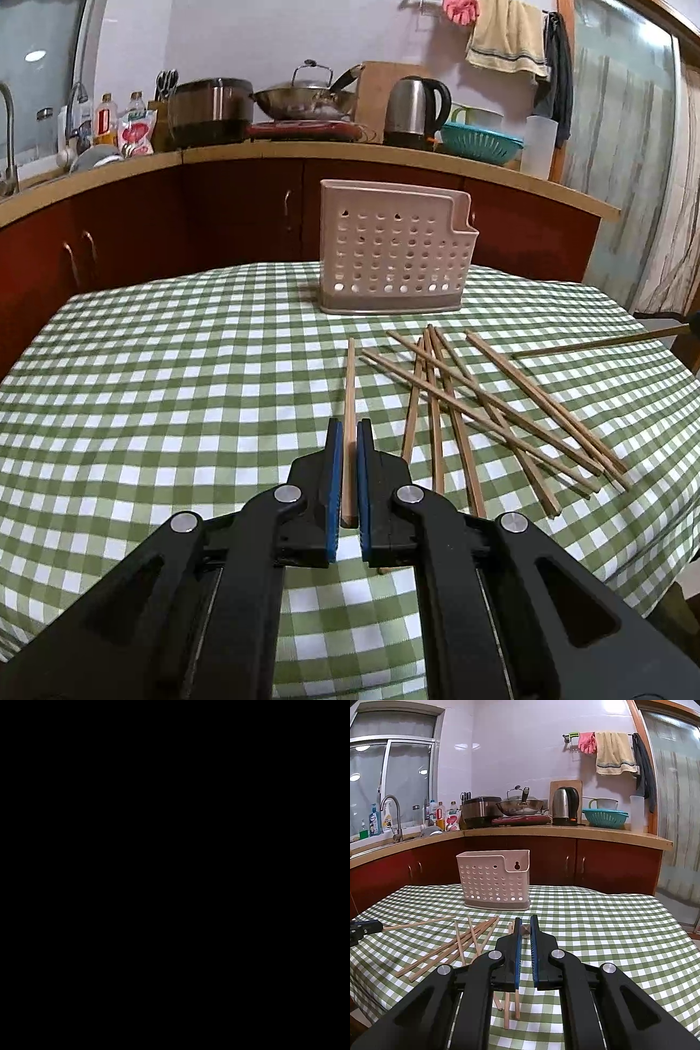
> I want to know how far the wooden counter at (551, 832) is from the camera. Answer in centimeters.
69.7
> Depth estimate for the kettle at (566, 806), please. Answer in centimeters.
83.3
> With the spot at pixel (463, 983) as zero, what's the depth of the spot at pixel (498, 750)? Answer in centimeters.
123.8
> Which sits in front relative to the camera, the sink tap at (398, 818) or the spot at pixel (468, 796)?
sink tap at (398, 818)
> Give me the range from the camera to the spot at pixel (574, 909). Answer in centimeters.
41.2
